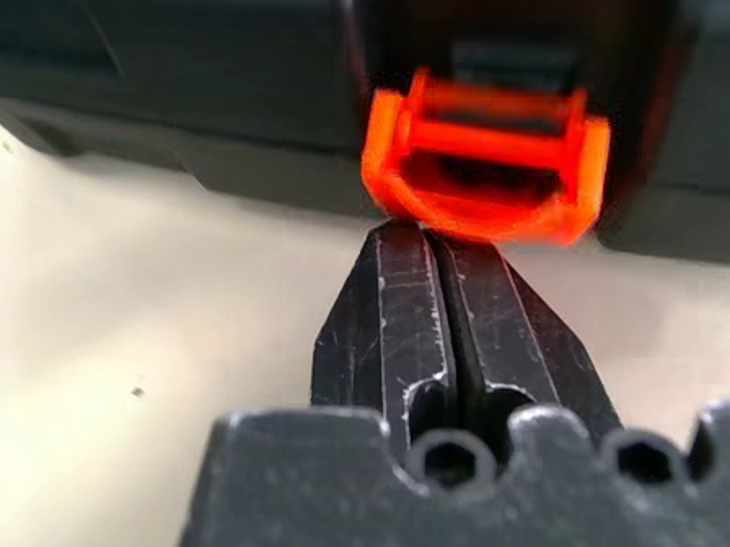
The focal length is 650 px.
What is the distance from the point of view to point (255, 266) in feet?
0.410

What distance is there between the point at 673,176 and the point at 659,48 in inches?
0.82

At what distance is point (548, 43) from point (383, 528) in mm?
65

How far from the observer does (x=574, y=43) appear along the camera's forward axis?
0.080m

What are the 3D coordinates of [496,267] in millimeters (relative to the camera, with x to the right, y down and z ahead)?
(16, -1, 80)

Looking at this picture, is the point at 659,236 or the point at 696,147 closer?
the point at 696,147

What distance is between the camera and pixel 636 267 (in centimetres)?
11.1

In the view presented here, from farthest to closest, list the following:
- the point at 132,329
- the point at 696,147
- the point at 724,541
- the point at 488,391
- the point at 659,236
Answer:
the point at 132,329 → the point at 659,236 → the point at 696,147 → the point at 488,391 → the point at 724,541

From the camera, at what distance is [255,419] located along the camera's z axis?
0.173 feet

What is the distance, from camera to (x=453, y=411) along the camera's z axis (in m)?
0.062

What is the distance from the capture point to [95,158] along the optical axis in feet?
0.475

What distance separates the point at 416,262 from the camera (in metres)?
0.080

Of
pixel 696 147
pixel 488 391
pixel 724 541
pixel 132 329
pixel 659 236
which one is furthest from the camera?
pixel 132 329

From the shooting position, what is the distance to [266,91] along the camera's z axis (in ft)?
0.304

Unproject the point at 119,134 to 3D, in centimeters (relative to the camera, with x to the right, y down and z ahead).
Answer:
(-4.6, -2.6, 12.1)

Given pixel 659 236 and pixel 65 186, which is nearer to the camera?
pixel 659 236

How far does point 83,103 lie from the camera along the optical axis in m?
0.112

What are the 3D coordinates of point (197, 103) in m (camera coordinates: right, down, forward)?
(-0.026, -0.027, 0.101)

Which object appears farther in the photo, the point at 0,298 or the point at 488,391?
the point at 0,298

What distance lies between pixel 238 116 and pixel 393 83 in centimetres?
2.5

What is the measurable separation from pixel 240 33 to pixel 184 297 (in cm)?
5.6

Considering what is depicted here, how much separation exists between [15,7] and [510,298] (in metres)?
0.085
